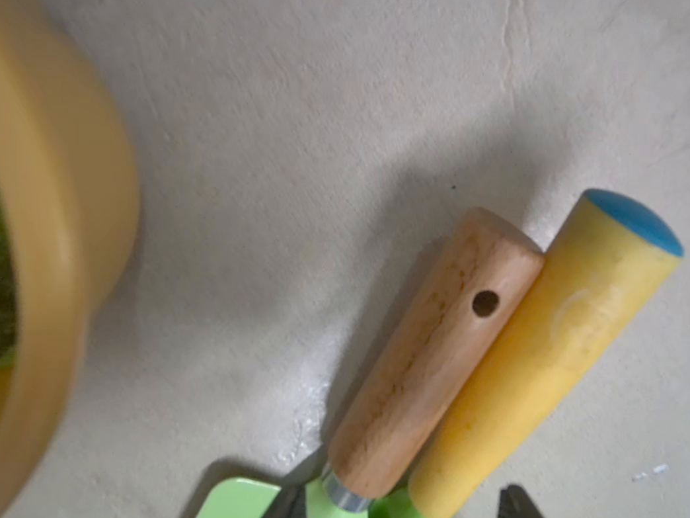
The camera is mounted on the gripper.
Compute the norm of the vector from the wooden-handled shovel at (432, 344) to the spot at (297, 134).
5.8cm

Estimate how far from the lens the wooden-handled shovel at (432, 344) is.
10.4cm

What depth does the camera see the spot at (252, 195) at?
11.5cm

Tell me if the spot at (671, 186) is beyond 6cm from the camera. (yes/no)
yes

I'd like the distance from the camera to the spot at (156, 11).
10.4cm

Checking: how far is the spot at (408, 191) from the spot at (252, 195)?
3.9cm

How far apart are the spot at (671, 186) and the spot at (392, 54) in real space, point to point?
9.5cm

